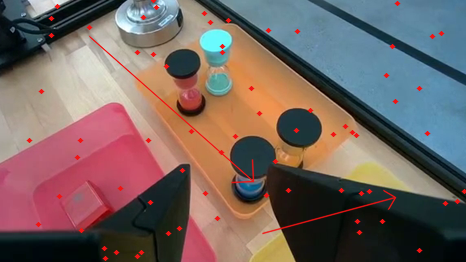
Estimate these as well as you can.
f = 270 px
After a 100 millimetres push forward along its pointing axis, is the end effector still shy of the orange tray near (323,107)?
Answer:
Yes
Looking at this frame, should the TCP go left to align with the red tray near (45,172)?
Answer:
Yes
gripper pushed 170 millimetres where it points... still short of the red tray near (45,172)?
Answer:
Yes
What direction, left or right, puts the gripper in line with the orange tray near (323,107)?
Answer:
Right, no doubt.
